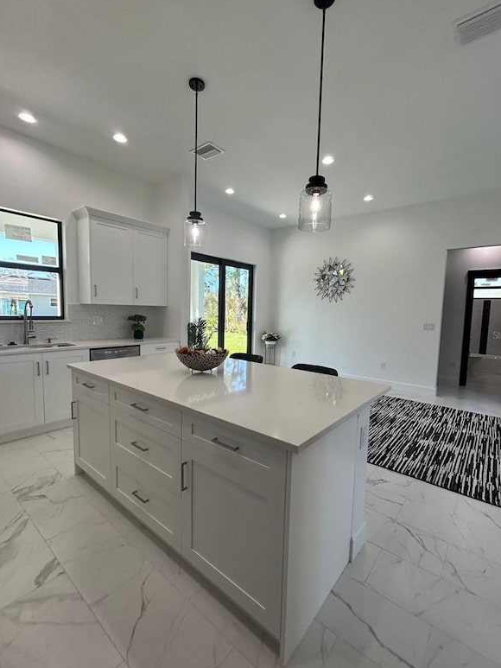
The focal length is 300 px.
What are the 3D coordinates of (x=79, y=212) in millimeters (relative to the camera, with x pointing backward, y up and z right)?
(-3748, 1485, -2081)

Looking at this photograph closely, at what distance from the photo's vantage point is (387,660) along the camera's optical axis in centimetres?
116

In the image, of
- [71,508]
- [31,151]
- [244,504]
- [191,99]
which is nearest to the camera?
[244,504]

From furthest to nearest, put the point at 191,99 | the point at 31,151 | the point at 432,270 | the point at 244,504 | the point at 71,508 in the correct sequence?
the point at 432,270 → the point at 31,151 → the point at 191,99 → the point at 71,508 → the point at 244,504

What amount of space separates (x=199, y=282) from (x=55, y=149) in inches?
102

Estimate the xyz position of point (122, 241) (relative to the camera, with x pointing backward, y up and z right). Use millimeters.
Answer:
(-3971, 1200, -1655)

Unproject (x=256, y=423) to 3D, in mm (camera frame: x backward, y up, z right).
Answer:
(-1175, -348, 28)

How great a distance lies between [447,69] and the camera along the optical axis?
7.05ft

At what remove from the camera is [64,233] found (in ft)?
12.3

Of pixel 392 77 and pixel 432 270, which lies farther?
pixel 432 270

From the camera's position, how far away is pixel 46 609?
1.38 metres

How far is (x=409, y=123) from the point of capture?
2.77m

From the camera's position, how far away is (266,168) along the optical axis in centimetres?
386

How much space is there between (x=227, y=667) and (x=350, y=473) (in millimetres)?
894

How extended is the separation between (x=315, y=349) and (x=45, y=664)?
5.58 metres

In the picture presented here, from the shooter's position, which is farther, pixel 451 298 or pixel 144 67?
pixel 451 298

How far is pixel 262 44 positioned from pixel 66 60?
1455 mm

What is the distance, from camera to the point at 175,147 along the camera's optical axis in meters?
3.45

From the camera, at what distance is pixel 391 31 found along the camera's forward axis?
1.90m

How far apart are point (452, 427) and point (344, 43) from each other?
3.82 metres

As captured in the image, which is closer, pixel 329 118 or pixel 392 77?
pixel 392 77

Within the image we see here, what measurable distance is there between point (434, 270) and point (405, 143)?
7.76 ft

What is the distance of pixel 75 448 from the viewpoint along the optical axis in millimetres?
2405
